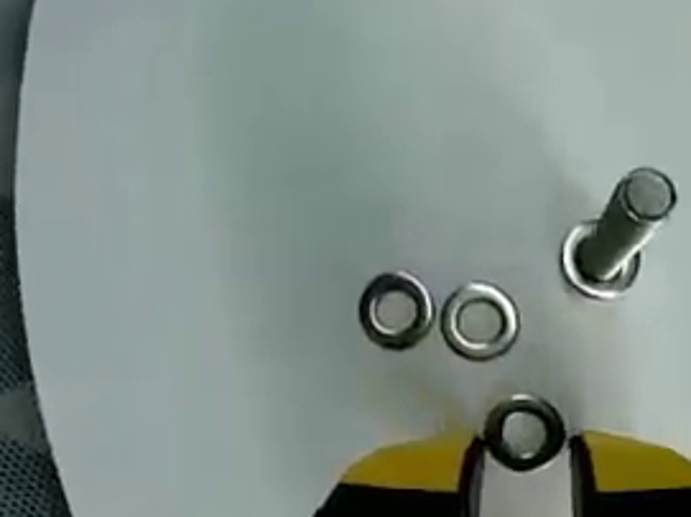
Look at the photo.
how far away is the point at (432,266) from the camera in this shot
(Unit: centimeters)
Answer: Roughly 13.7 centimeters.
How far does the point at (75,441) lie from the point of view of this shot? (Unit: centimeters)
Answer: Approximately 16.5 centimeters.
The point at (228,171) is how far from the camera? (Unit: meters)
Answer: I'd say 0.162 meters.
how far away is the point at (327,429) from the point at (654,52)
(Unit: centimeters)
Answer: 14.0 centimeters or so.
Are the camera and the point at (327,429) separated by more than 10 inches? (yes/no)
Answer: No
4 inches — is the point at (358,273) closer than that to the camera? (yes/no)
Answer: No
